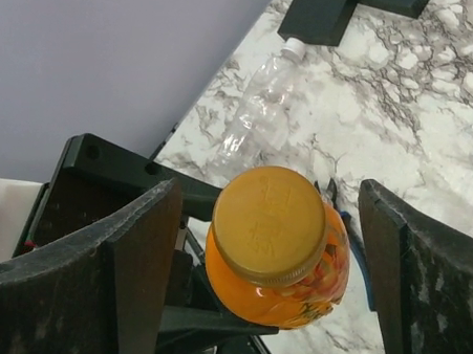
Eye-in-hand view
Right or left: which way to slide the gripper toward the stray bottle near (256, 132)? -> left
How far would my fingertips travel in a straight line to get to the orange bottle near (277, 242)? -> 2.2 cm
In this picture, how far from the camera is the stray bottle near (256, 132)? -> 59.2 cm
